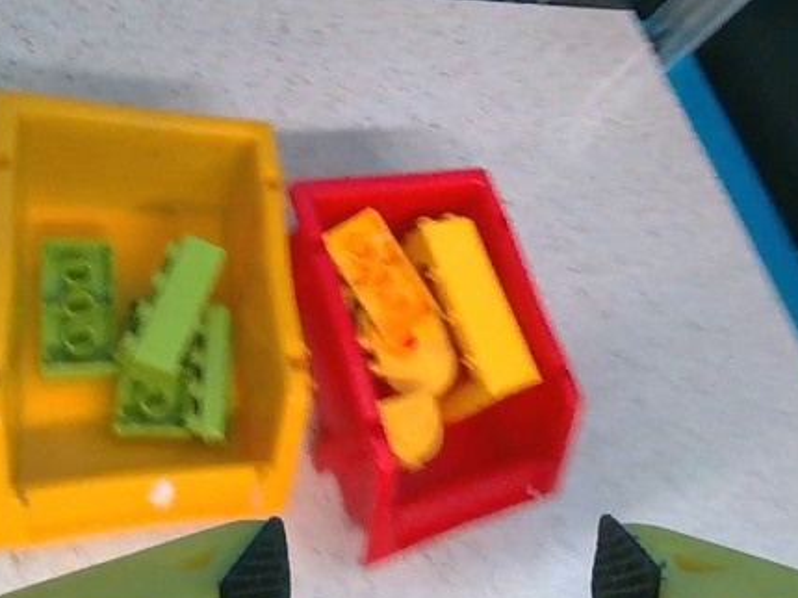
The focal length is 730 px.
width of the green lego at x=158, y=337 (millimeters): 26
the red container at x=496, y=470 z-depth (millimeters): 373
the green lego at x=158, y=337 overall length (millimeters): 67
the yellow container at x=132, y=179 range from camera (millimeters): 354
